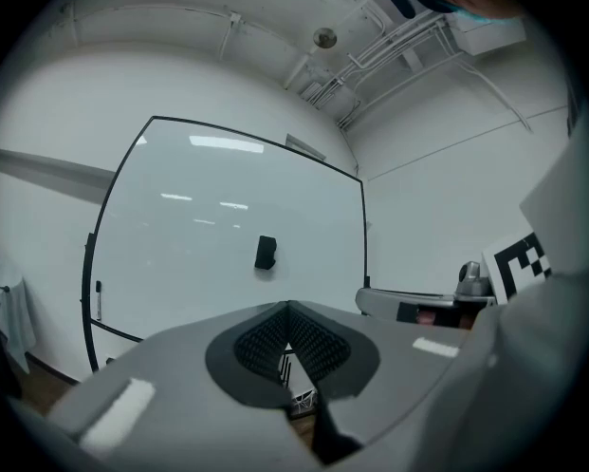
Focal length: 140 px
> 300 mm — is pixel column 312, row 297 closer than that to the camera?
no
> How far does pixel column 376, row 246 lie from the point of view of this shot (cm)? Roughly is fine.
131
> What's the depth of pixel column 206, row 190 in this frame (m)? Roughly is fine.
0.44
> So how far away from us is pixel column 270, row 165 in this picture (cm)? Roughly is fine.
57
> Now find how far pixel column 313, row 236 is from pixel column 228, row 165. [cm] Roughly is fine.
45
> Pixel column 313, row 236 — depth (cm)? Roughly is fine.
60
